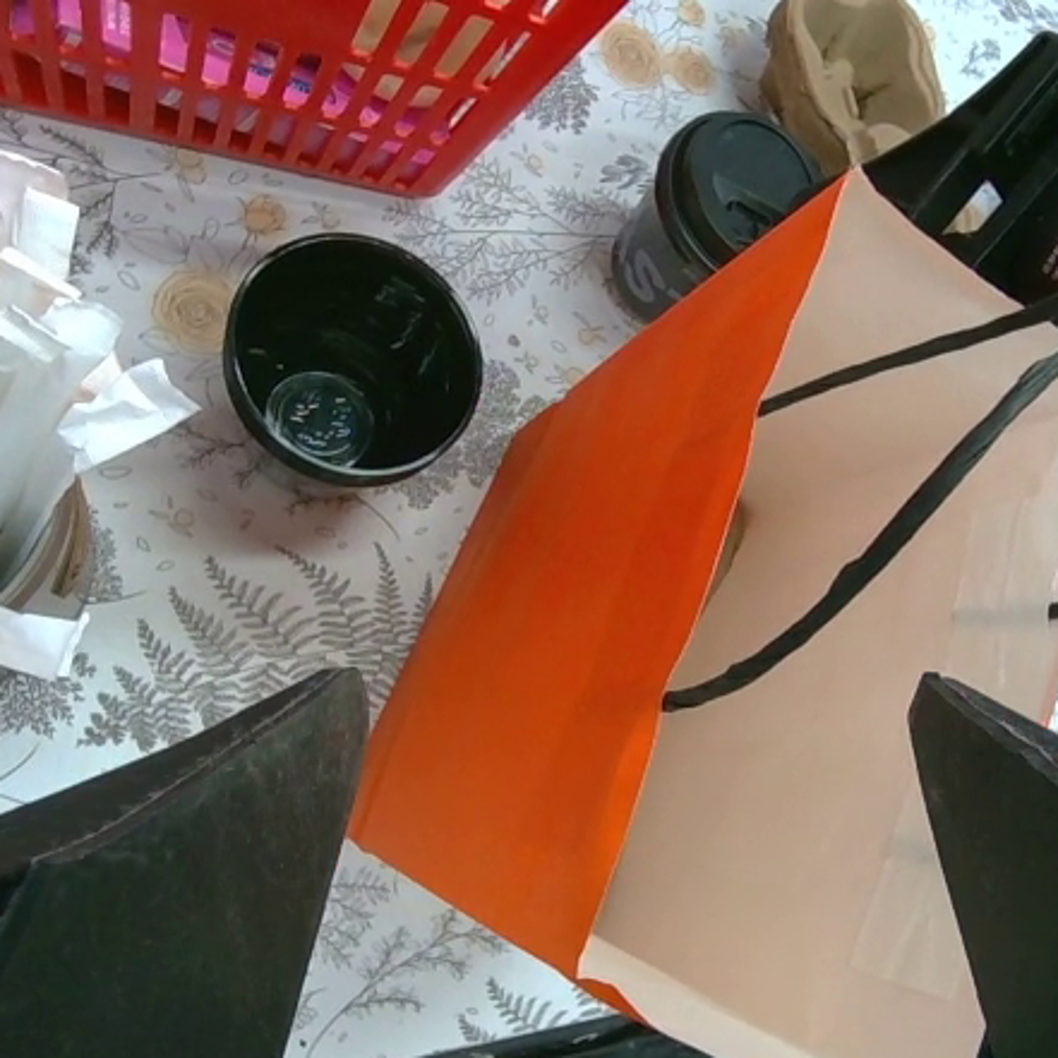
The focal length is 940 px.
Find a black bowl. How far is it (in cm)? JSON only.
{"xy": [349, 341], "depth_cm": 39.5}
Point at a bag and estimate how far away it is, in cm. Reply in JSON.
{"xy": [744, 893], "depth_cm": 32.7}
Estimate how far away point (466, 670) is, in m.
0.336
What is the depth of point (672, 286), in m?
0.461
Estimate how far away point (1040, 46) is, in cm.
33.1
